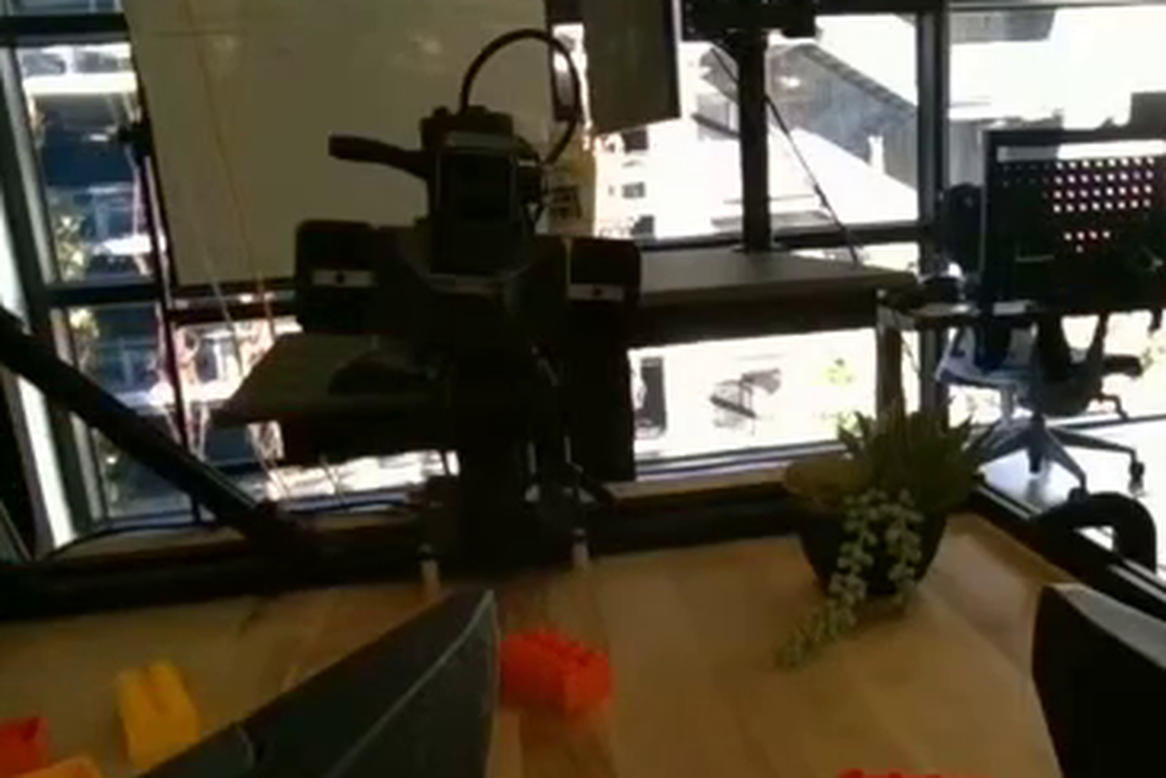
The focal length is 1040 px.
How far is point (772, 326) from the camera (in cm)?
117.0
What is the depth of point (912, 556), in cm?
62.5
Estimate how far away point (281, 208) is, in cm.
295.3
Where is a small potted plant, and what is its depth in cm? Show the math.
Position in the image: (884, 492)
Opposite edges: (786, 483), (924, 567)
Size in the image = √((924 - 786)² + (567 - 483)²) = 162 px
Real size ≈ 10.3 cm
Depth = focal length · real size / size in the image = 1040 · 10.3 / 162 = 66.1 cm
